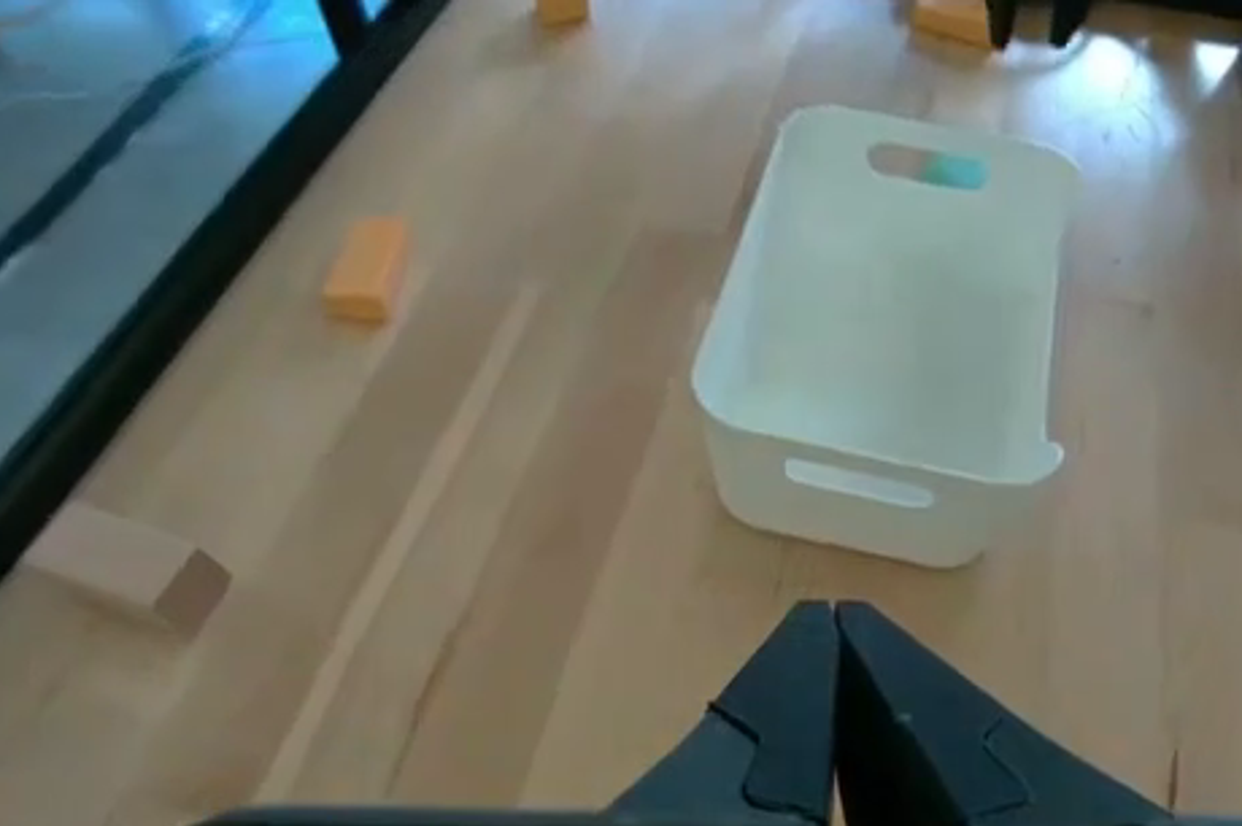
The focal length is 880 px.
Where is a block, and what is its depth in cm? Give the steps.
Position in the image: (128, 565)
Opposite edges: (112, 606), (143, 525)
Size in pixels = sqrt((143 - 112)**2 + (606 - 525)**2) = 87 px
Real size ~ 3.3 cm
Distance = focal length * real size / size in pixels = 880 * 3.3 / 87 = 33.4 cm
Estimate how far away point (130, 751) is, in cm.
32.8
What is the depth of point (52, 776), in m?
0.322
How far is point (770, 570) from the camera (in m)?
0.379
